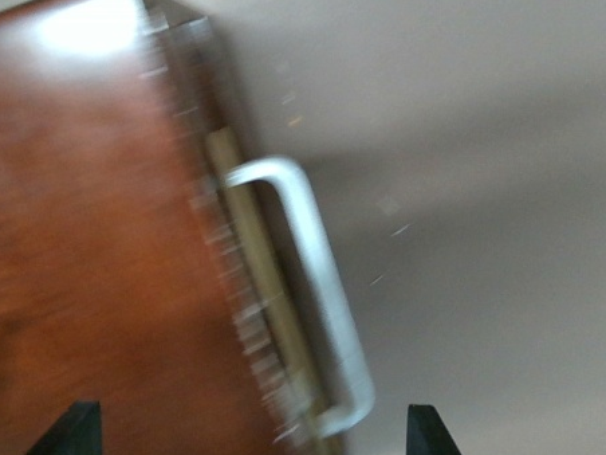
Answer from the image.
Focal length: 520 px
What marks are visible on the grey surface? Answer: A few small, light specks and streaks
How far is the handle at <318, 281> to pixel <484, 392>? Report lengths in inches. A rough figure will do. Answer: 11 in
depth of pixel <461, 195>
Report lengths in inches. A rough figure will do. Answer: 17 in
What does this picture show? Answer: A blurry, tilted close-up shows a silvery bar handle beside a reddish-brown surface and a plain grey surface, with dark gripper tips at the bottom edge.
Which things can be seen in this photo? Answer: A metallic handle, a reddish-brown surface, a tan strip, a grey surface and two dark gripper tips.
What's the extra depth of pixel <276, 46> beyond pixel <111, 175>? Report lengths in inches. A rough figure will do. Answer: 7 in
